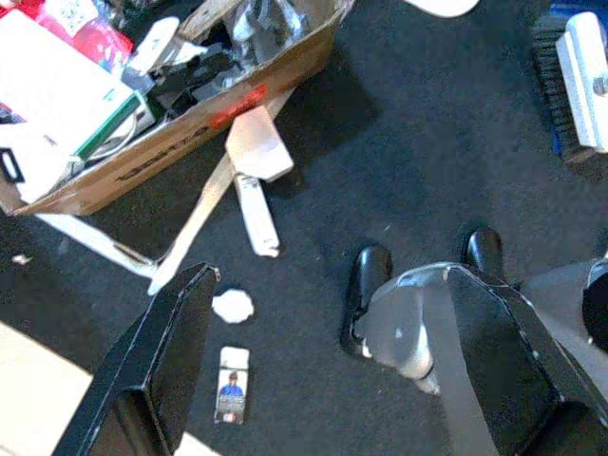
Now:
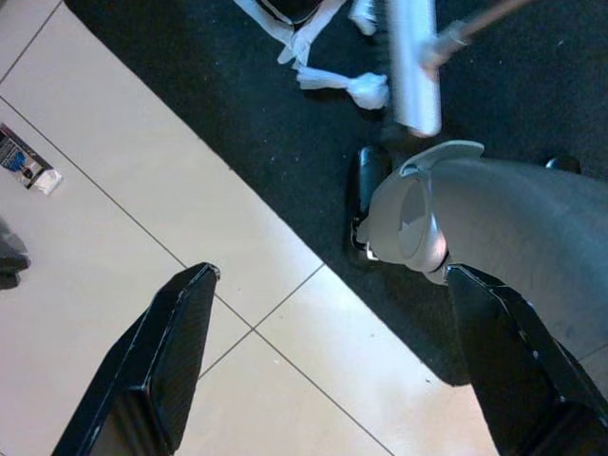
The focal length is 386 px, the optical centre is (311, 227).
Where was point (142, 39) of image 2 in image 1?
[19, 298]
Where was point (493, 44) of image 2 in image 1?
[334, 240]
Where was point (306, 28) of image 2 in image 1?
[167, 262]
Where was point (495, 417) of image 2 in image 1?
on the gripper
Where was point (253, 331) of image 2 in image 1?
out of view
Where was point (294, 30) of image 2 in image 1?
[157, 266]
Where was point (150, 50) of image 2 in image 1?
[29, 307]
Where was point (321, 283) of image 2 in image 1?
out of view
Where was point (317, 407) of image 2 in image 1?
out of view
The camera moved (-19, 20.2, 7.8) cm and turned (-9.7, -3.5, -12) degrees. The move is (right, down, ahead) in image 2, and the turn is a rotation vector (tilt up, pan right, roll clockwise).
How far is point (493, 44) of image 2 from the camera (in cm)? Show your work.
Match in image 1: (334, 240)
Lens distortion: small
Corrected for the turn = (334, 240) rotated by (9.7, 3.5, 12) degrees = (362, 182)
Shift in y = 182 - 44 = 138 px
Pixels from centre = 182 - 227 = -45 px
Depth = (focal length × move down - pixels from centre × move ahead) / shift = (386 × 20.2 - (-45) × 7.8) / 138 = (7797.2 - (-351)) / 138 = 8148.2 / 138 = 59.0 cm
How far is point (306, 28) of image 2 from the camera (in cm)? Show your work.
Match in image 1: (167, 262)
Lens distortion: small
Corrected for the turn = (167, 262) rotated by (9.7, 3.5, 12) degrees = (195, 169)
Shift in y = 169 - 28 = 141 px
Pixels from centre = 169 - 227 = -58 px
Depth = (focal length × move down - pixels from centre × move ahead) / shift = (386 × 20.2 - (-58) × 7.8) / 141 = (7797.2 - (-452.4)) / 141 = 8249.6 / 141 = 58.5 cm
